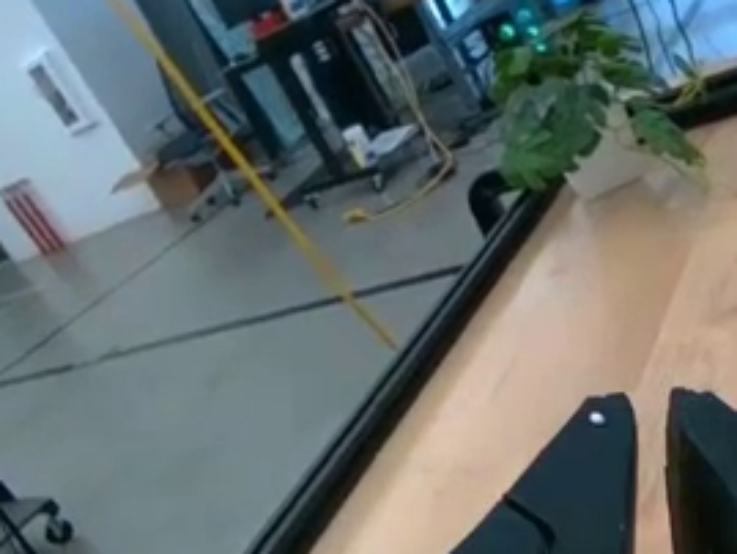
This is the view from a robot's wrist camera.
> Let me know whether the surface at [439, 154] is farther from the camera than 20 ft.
Nope.
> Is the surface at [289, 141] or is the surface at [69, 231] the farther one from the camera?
The surface at [69, 231].
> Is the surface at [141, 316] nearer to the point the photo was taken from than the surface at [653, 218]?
Nope.
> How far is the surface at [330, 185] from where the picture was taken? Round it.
About 16 ft.
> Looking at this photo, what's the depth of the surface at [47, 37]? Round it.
About 18 ft.
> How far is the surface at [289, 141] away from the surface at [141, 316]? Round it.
About 4 ft.
